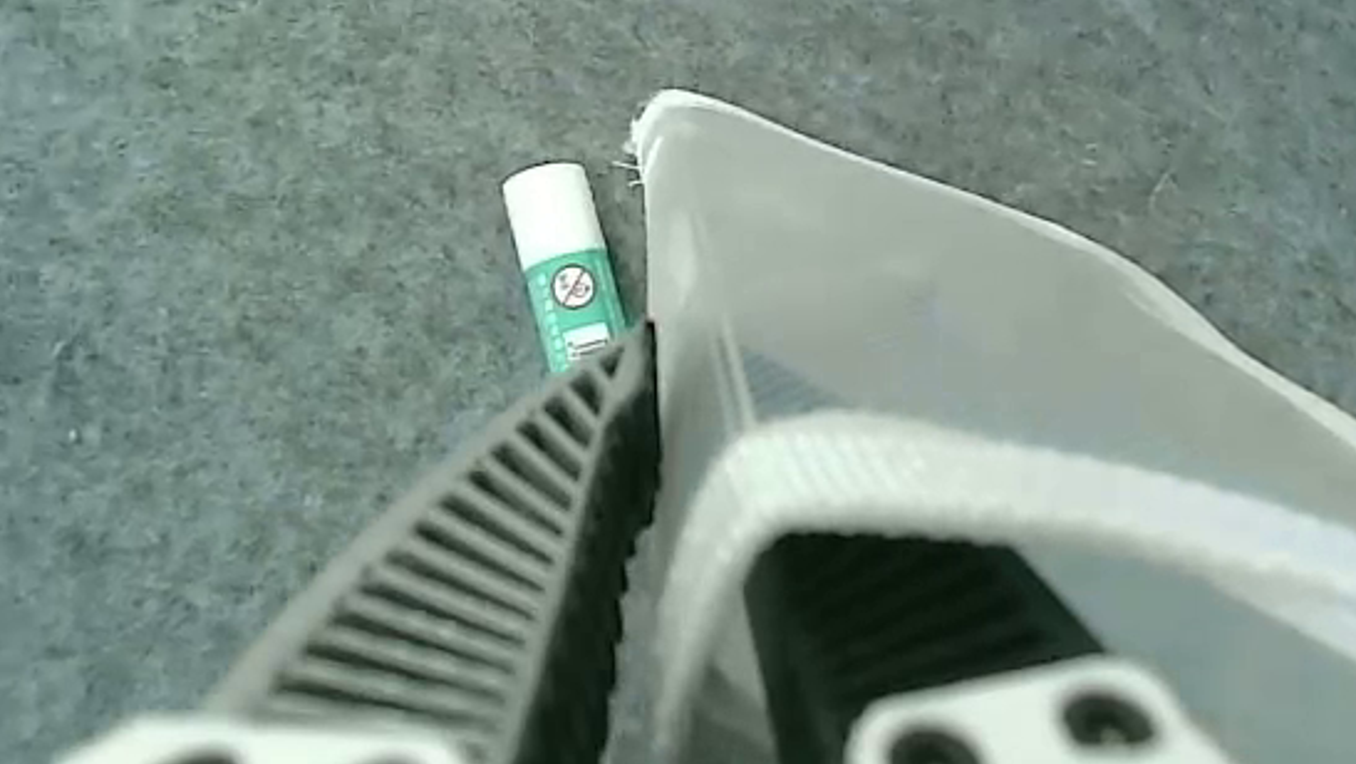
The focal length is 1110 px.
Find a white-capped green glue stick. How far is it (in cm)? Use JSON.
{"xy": [549, 202], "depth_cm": 28.4}
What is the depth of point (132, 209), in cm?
26.8
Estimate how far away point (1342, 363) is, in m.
0.34
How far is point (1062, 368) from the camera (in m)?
0.30
